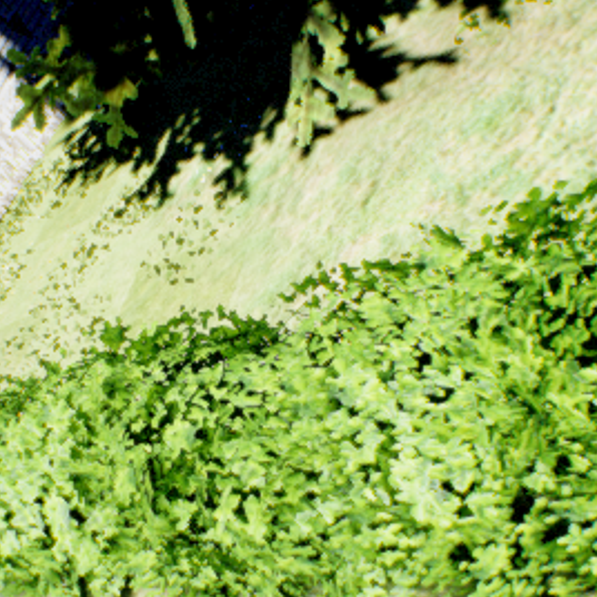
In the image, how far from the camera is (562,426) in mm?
2137

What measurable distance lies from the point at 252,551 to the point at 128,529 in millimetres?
941

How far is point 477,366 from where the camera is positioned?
245cm

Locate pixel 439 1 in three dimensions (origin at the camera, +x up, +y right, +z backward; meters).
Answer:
(3.27, 1.49, -8.60)

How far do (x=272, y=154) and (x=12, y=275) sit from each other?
19.5 ft

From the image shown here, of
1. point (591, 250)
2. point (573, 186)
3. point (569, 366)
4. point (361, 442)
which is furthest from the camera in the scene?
point (573, 186)

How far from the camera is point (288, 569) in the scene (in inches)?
131

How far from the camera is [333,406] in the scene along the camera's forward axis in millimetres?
2719

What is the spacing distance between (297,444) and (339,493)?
0.26 meters

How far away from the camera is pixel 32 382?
467 centimetres

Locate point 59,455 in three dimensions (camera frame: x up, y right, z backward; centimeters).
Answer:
(-84, -128, -357)

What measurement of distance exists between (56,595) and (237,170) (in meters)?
5.62

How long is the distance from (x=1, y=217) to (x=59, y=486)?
12.7 m

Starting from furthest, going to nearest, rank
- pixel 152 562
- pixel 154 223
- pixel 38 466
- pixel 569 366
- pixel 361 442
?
pixel 154 223, pixel 152 562, pixel 38 466, pixel 361 442, pixel 569 366

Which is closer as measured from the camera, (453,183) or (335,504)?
(335,504)

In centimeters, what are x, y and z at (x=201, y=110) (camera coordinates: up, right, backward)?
(290, -159, -1134)

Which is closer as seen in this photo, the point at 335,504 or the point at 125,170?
the point at 335,504

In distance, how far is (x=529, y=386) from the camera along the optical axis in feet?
7.68

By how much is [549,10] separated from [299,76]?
7.97ft

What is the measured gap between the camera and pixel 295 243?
23.3ft

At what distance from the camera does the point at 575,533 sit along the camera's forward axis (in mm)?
2556

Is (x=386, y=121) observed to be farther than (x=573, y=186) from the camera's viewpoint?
Yes

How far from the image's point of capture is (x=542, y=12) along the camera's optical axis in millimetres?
7127
